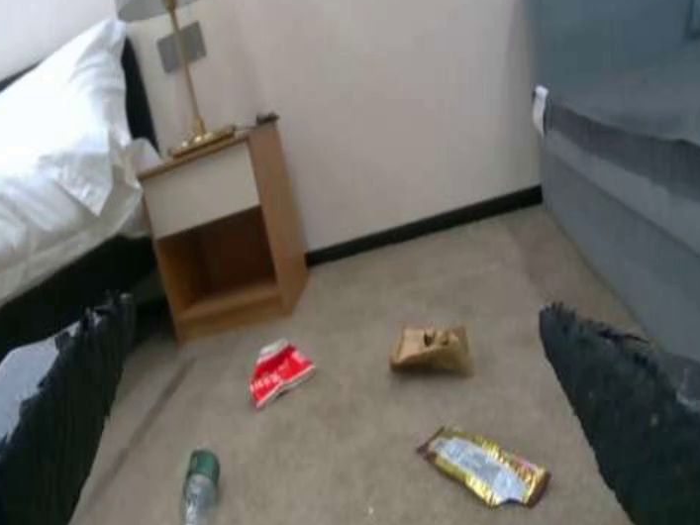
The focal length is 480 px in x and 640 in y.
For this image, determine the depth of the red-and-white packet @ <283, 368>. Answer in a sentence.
The z-distance from the camera to the red-and-white packet @ <283, 368> is 115 cm.

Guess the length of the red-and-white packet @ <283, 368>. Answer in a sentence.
The longest visible dimension of the red-and-white packet @ <283, 368> is 14 cm.

